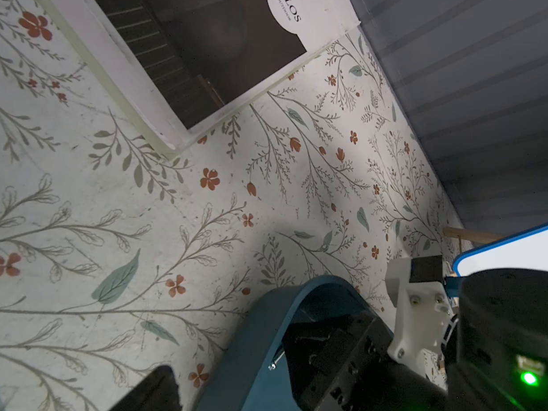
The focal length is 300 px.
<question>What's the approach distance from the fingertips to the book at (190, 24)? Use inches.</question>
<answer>6.5</answer>
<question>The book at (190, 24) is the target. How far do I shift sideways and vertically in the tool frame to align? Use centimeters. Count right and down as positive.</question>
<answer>[-7.8, -10.1]</answer>
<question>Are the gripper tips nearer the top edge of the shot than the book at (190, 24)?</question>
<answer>no</answer>
